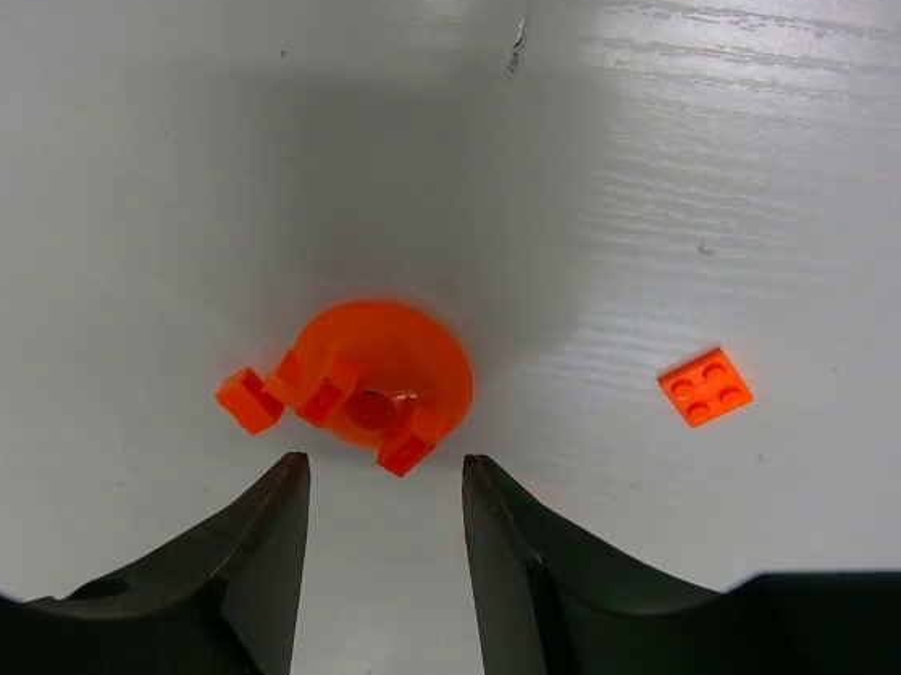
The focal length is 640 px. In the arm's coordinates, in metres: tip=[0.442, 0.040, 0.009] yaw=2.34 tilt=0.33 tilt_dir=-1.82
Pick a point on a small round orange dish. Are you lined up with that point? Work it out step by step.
Small round orange dish: at (393, 357)
Where the gripper would land: (388, 446)
Gap right in the image ≈ 0.000 m
Gap up in the image ≈ 0.020 m
Image right, in the arm's axes = (cos(yaw), sin(yaw)) = (cos(2.34), sin(2.34)) = (-0.696, 0.718)
Image up, in the arm's axes = (-sin(yaw), cos(yaw)) = (-0.718, -0.696)
Move = gap right × image right + gap up × image up = 0.000 × (-0.696, 0.718) + 0.020 × (-0.718, -0.696) = (-0.014, -0.014) m
New position = tip + move = (0.442, 0.040) + (-0.014, -0.014) = (0.428, 0.026) m
Distance to move = √((-0.014)² + (-0.014)²) = 0.01980 m
Lined up (within 0.02 m)? 0.01980 < 0.02, so yes
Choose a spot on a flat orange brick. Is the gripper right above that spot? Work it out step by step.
Flat orange brick: at (708, 385)
Where the gripper would land: (388, 446)
Gap right in the image ≈ 0.074 m
Gap up in the image ≈ 0.016 m
Image right, in the arm's axes = (cos(yaw), sin(yaw)) = (cos(2.34), sin(2.34)) = (-0.696, 0.718)
Image up, in the arm's axes = (-sin(yaw), cos(yaw)) = (-0.718, -0.696)
Move = gap right × image right + gap up × image up = 0.074 × (-0.696, 0.718) + 0.016 × (-0.718, -0.696) = (-0.063, 0.042) m
New position = tip + move = (0.442, 0.040) + (-0.063, 0.042) = (0.379, 0.082) m
Distance to move = √((-0.063)² + 0.042²) = 0.076 m
Lined up (within 0.02 m)? 0.076 ≥ 0.02, so no
